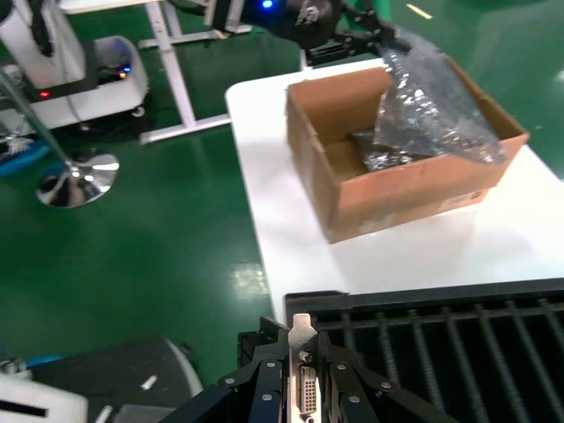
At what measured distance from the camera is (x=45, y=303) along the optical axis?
4.223ft

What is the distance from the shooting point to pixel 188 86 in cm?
209.6

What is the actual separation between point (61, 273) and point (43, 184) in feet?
1.695

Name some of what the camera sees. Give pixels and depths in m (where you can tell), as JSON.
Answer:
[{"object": "graphics card", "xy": [304, 391]}, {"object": "box", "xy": [397, 198], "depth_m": 0.548}]

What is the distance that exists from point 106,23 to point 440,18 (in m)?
2.502

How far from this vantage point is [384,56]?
1.273ft

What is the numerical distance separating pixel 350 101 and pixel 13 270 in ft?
4.831

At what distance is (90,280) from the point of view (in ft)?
4.393

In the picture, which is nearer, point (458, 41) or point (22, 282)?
point (22, 282)

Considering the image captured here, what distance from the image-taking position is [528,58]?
216.8 cm

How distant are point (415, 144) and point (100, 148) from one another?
1.800m

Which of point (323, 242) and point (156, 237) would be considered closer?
point (323, 242)

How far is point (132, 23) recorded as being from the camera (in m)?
2.582

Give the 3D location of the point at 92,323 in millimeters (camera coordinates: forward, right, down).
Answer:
(1236, -692, 398)

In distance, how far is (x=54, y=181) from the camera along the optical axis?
1.624m

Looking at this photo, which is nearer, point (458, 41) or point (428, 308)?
point (428, 308)

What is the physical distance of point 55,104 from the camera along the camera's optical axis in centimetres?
164.3

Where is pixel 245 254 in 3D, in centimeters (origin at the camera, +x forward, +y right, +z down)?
(138.7, -15.4, 16.2)
